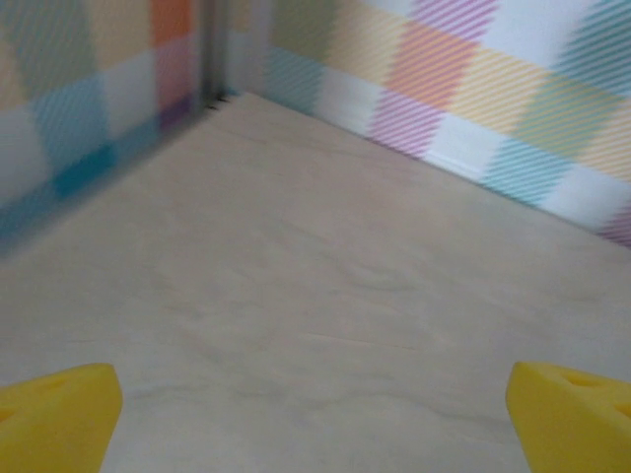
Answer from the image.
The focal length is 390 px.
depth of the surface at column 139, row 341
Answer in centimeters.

29.6

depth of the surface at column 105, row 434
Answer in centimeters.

8.7

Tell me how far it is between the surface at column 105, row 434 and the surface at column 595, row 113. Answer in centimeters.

55.7

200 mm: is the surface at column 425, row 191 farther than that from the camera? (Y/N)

Y.

